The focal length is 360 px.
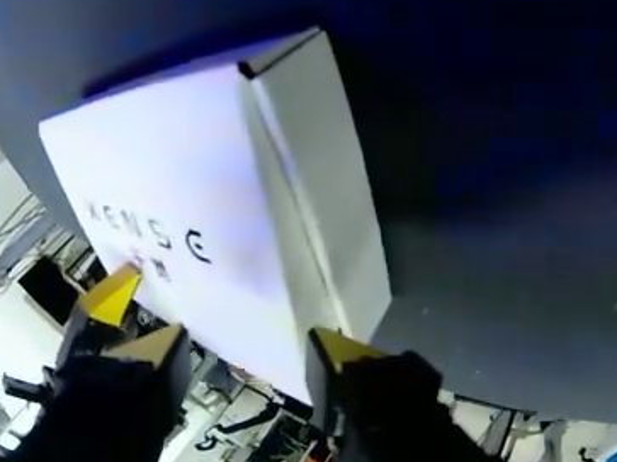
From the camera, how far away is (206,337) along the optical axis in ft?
0.653

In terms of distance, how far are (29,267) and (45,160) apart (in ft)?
5.448

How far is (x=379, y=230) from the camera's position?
157 mm

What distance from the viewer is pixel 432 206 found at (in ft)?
0.436

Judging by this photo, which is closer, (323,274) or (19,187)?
(323,274)

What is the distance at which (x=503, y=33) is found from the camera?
76mm

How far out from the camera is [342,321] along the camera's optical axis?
0.151 m

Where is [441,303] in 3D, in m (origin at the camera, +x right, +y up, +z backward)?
(0.069, -0.038, -0.173)

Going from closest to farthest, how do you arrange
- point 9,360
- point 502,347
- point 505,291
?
point 505,291 → point 502,347 → point 9,360

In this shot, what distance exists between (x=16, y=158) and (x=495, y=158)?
67.0 centimetres

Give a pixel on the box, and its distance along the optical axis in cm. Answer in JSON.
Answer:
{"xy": [186, 182], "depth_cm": 12.0}

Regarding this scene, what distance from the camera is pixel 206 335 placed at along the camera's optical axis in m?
0.197

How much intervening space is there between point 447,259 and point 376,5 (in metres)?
0.106

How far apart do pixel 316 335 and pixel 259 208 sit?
0.141 ft

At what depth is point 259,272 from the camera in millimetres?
126

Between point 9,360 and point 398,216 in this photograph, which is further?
point 9,360

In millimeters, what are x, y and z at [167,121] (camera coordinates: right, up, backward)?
(-46, 36, -107)

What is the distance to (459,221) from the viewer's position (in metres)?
0.131
